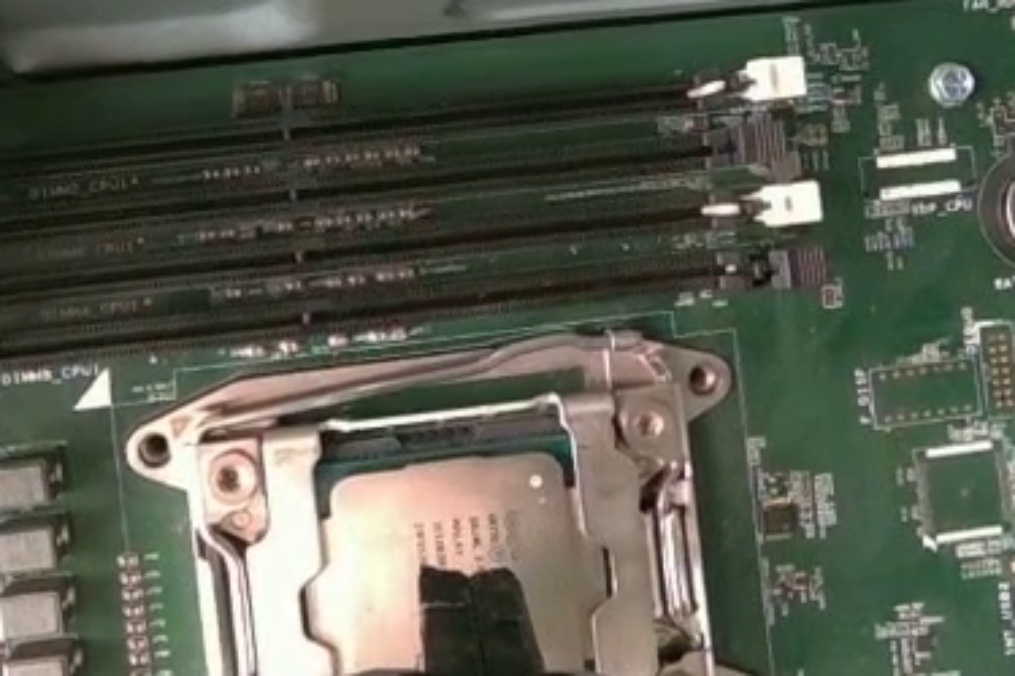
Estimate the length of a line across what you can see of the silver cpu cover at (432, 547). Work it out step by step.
Real span: about 8.2 cm
Endpoints: (200, 568), (696, 525)
Span in the image = sqrt((696 - 200)^2 + (568 - 525)^2) = 498 px
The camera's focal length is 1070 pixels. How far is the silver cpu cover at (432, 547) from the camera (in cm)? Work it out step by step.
Distance from the camera = focal length * real span / span in the image = 1070 * 8.2 / 498 = 17.6 cm
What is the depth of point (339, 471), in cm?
17.5
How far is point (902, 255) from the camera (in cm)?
19.0
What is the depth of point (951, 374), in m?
0.190
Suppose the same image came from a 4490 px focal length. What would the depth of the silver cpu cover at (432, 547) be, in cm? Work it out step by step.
Distance from the camera = focal length * real span / span in the image = 4490 * 8.2 / 498 = 73.9 cm
